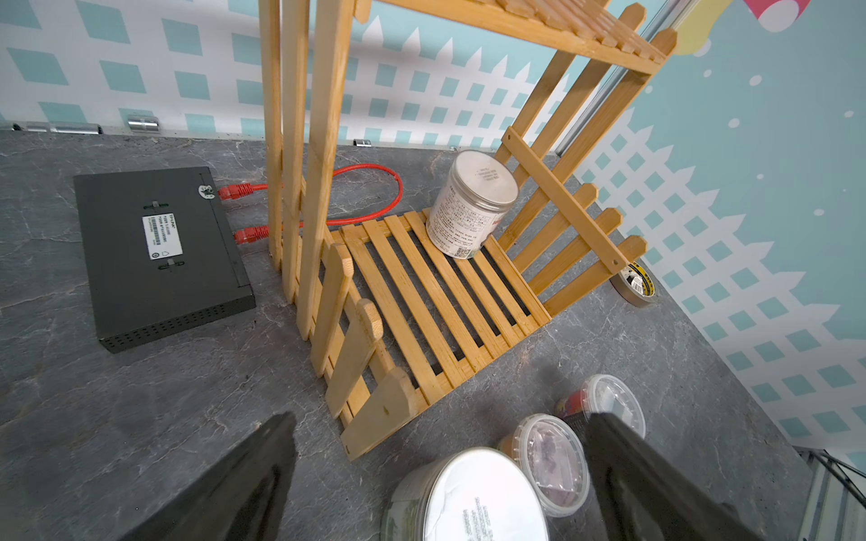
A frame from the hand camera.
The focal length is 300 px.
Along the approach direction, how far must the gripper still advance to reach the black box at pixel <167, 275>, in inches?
6.2 in
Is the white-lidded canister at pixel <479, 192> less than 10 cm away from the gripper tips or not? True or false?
false
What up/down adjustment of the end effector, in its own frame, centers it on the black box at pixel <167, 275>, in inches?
1.4 in down
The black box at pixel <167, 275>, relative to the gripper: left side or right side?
left
